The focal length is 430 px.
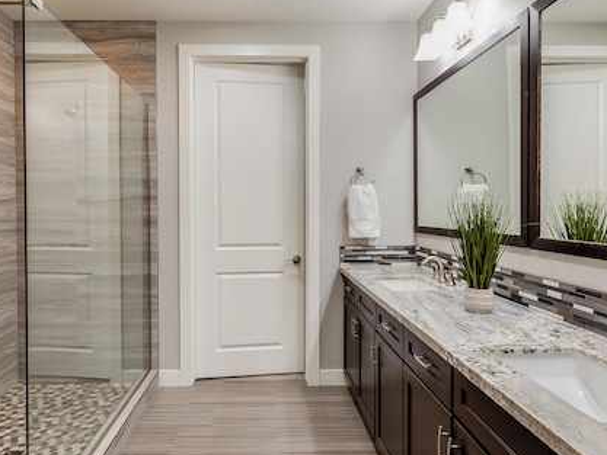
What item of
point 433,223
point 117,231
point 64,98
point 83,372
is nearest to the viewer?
point 64,98

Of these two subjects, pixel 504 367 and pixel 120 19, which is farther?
pixel 120 19

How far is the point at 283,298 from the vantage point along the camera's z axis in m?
3.26

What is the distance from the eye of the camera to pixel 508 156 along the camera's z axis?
6.53 ft

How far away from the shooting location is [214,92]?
9.99 ft

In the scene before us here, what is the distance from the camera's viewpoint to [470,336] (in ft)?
4.82

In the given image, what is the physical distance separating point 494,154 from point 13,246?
300 centimetres

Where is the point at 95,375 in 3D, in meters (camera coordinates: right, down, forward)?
(-1.04, 0.74, 2.12)

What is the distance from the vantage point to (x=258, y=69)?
10.1 feet

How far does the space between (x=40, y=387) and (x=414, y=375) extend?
1395mm

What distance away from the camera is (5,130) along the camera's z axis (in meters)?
2.69

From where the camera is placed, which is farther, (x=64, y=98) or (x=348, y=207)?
(x=348, y=207)

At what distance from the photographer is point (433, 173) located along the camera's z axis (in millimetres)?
2821

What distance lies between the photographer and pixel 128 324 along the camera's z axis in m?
2.60

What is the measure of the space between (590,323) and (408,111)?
197 cm

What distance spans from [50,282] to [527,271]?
1.93 metres

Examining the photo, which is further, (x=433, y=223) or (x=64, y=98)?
(x=433, y=223)

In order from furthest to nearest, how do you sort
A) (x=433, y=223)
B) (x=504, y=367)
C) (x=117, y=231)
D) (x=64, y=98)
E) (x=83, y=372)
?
(x=433, y=223)
(x=117, y=231)
(x=83, y=372)
(x=64, y=98)
(x=504, y=367)

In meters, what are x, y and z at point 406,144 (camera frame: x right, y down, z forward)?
(0.73, -0.60, 3.12)

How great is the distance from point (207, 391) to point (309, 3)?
2.69m

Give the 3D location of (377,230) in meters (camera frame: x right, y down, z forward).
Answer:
(0.50, 0.01, 3.01)

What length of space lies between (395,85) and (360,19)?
0.52 metres

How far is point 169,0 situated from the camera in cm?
259
